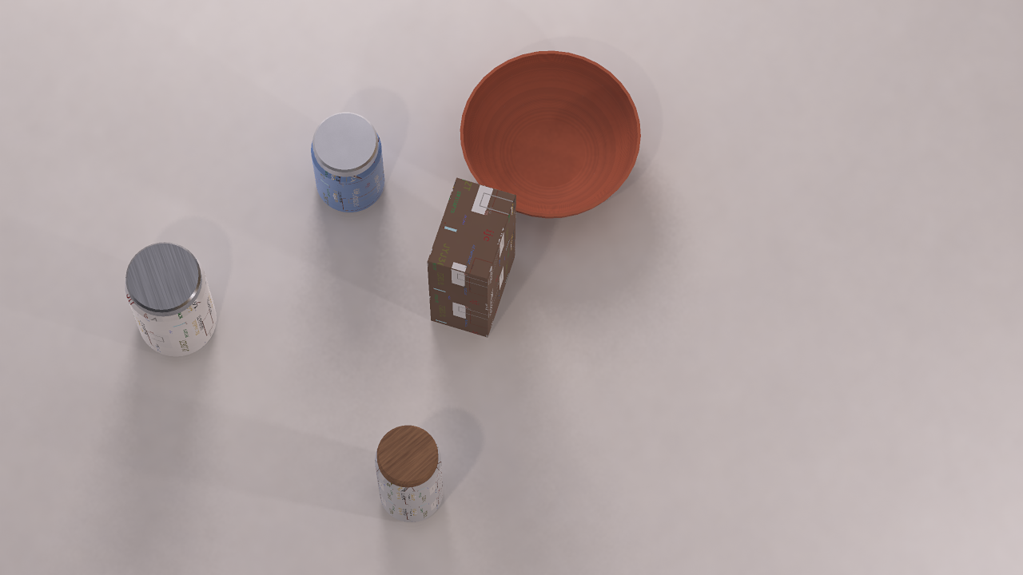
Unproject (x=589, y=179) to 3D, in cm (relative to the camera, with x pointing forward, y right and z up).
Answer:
(262.6, 7.7, 10.7)

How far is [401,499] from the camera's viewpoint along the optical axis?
243.3 centimetres

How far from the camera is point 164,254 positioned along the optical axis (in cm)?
246.7

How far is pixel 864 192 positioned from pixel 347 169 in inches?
20.32

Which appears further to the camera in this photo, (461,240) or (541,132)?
(541,132)

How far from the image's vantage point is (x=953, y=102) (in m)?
2.664

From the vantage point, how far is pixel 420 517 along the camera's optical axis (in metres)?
2.496

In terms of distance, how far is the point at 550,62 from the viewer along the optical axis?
2.629m

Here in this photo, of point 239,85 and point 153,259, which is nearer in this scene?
point 153,259

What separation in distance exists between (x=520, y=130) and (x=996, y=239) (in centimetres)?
48.0

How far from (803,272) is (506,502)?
37.2 cm

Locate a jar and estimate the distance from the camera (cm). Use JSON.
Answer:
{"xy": [348, 162], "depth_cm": 252.5}

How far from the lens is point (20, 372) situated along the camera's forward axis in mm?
2560

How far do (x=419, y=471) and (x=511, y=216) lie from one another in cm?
25.7

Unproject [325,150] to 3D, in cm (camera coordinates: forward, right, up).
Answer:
(252.9, -17.6, 13.0)

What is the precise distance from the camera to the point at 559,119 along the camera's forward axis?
2650 millimetres

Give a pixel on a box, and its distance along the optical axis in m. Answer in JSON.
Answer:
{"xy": [471, 257], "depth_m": 2.429}

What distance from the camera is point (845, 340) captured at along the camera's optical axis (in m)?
2.577
